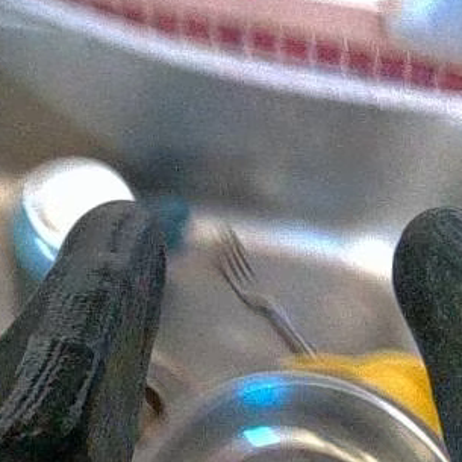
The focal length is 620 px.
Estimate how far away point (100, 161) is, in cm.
39.3
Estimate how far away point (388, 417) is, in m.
0.267
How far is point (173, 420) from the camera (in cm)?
25.7
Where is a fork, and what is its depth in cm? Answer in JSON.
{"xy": [234, 264], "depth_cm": 40.6}
